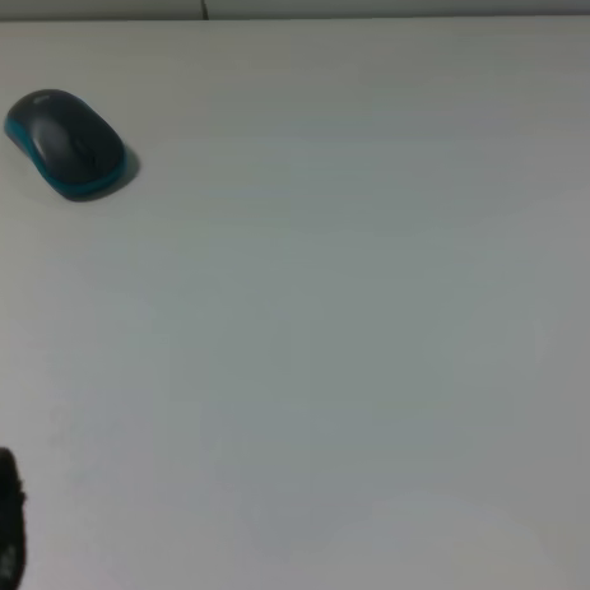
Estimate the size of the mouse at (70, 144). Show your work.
Actual span ≈ 7.7 cm
Endpoints: (29, 95), (106, 186)
Span in pixels = sqrt((106 - 29)^2 + (186 - 95)^2) = 119 px
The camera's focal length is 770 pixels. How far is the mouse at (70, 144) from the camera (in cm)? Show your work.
Distance = focal length * actual span / span in pixels = 770 * 7.7 / 119 = 49.8 cm
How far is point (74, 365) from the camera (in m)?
0.45
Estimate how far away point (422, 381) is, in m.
0.44
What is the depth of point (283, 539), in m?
0.38
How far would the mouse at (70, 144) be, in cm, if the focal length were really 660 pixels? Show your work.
Distance = focal length * actual span / span in pixels = 660 * 7.7 / 119 = 42.7 cm
